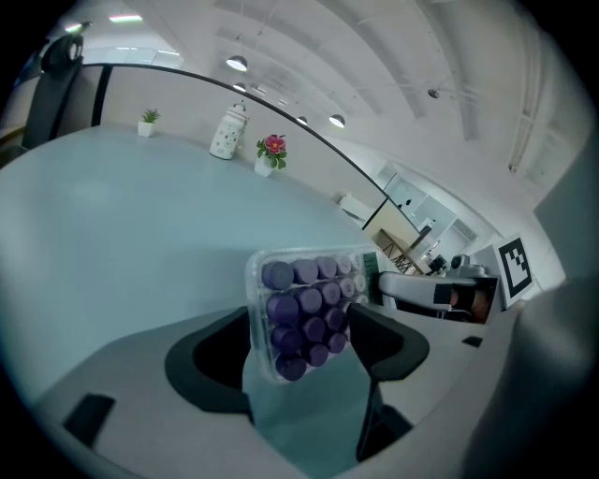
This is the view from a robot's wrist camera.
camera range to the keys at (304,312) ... 100 mm
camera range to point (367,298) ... 123 mm
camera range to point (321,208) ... 535 mm
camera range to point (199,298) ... 101 mm
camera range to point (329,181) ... 763 mm
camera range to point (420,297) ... 97 mm
